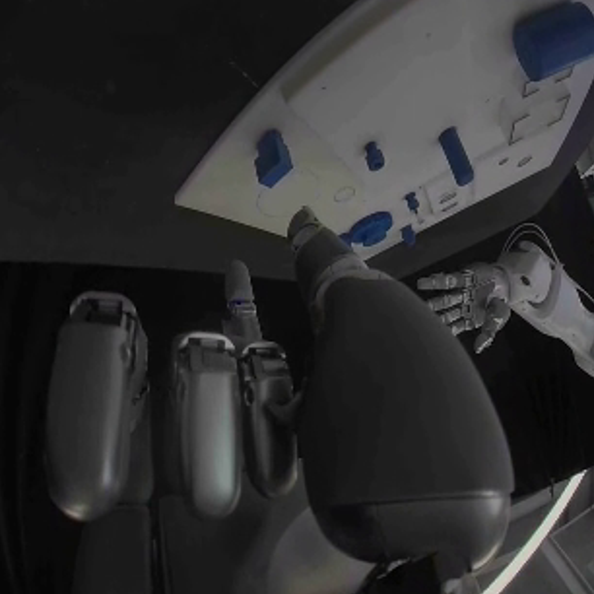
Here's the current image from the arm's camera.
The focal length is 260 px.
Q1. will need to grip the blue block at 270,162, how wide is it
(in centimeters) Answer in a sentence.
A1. The width of the blue block at 270,162 is 2.3 centimeters.

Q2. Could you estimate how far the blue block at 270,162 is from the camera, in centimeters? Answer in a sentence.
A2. The blue block at 270,162 lies at roughly 15.6 centimeters from the camera.

